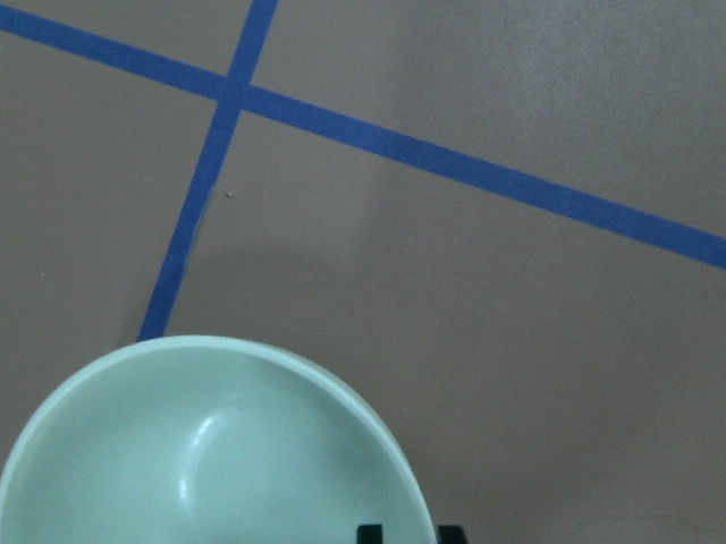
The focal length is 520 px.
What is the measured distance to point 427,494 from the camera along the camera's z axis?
0.20 metres

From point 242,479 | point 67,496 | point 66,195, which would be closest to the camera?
point 67,496

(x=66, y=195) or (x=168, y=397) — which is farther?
(x=66, y=195)

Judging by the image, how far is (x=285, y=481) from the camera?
19.2 cm

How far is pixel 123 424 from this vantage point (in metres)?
0.18

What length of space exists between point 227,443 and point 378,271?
8.5cm

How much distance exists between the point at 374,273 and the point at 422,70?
0.253 feet

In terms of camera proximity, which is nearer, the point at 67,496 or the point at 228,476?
the point at 67,496

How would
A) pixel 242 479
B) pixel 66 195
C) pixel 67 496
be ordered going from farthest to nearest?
pixel 66 195 > pixel 242 479 > pixel 67 496

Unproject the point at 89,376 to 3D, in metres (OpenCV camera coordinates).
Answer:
(-0.084, 0.033, 0.161)

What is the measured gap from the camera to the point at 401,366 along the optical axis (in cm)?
19.7

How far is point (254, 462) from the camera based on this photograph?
7.58 inches

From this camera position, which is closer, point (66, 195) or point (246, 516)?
point (246, 516)

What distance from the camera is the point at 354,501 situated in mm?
187

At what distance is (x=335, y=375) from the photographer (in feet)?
0.62

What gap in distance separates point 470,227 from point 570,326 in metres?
0.05

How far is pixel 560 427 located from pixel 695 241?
0.08 meters

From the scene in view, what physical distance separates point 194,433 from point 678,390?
0.571ft

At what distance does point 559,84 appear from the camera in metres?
0.19

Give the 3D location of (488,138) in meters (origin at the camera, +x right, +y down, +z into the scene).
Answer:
(0.045, -0.048, 0.190)

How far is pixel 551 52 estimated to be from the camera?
186mm

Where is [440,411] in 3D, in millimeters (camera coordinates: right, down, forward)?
(29, 53, 195)

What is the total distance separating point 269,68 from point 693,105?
6.04 inches
